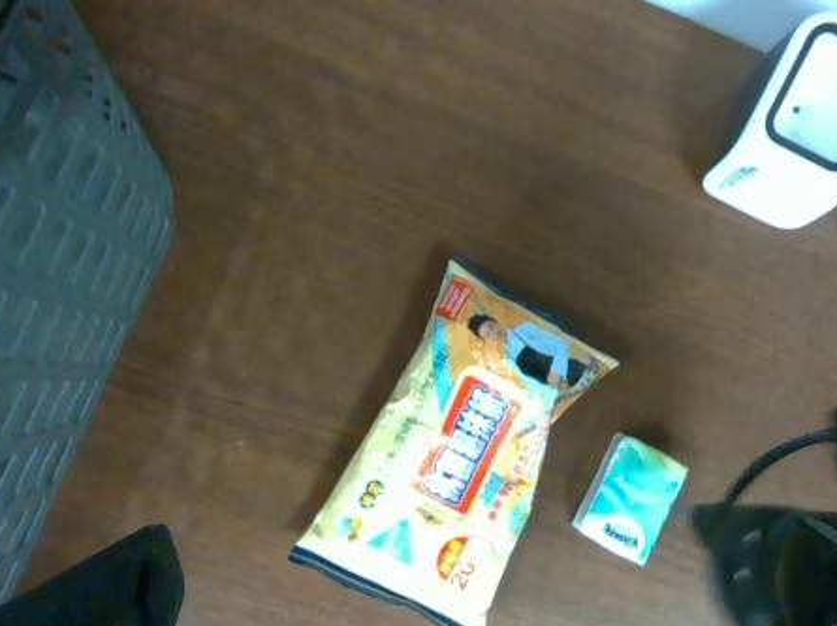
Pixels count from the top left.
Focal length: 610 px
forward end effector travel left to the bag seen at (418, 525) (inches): 9.1
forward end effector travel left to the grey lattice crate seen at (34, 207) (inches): 6.3
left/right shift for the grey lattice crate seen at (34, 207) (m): left 0.173
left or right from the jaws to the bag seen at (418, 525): left
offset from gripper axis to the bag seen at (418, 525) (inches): left 1.7 / down 8.3
